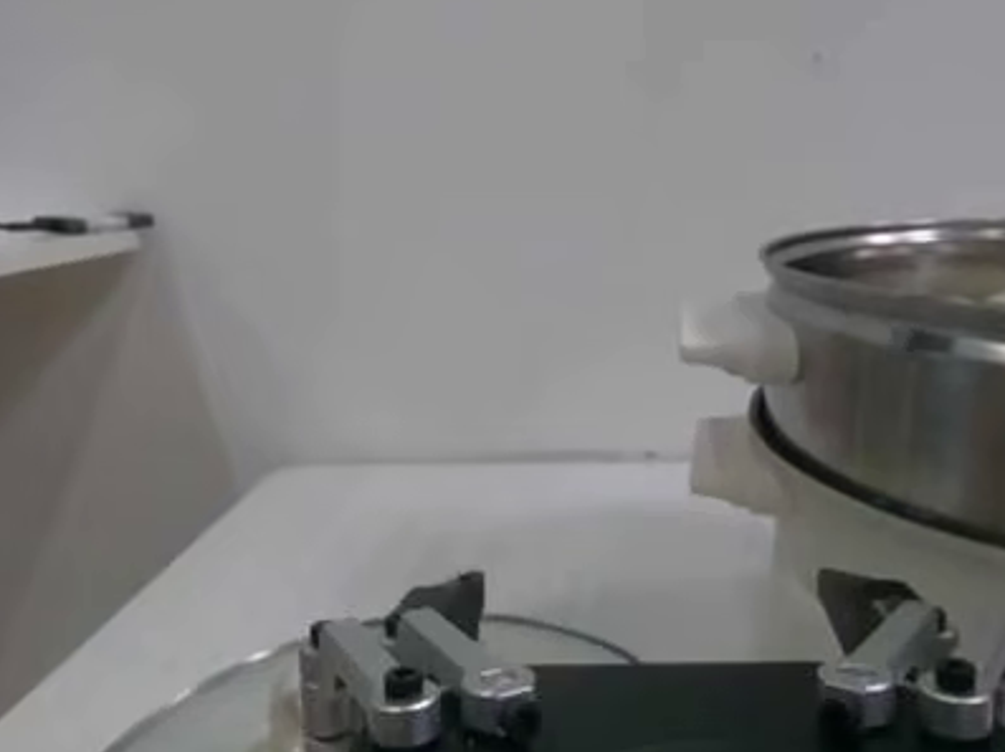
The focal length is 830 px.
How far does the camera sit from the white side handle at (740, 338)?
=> I'd estimate 32.1 centimetres.
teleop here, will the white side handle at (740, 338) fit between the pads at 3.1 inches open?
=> Yes.
